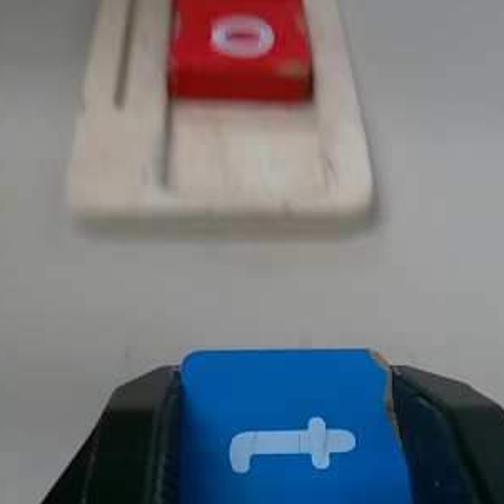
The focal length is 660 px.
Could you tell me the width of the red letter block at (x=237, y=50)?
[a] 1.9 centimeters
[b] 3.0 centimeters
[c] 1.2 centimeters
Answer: b
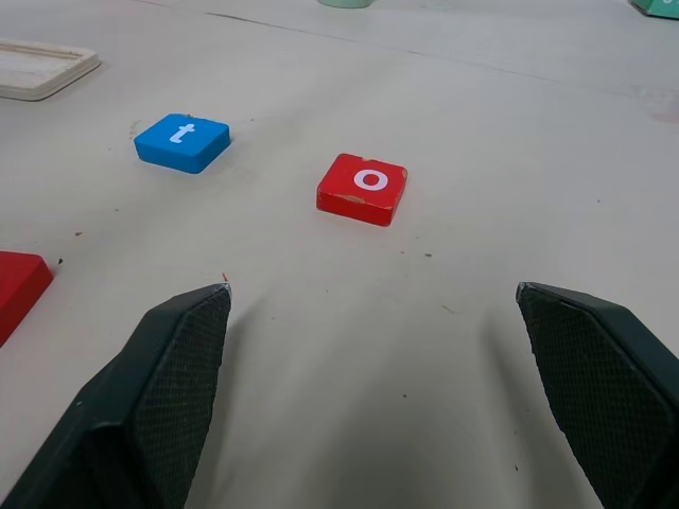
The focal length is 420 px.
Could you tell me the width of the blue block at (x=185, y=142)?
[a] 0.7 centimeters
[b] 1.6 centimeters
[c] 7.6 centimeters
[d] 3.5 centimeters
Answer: d
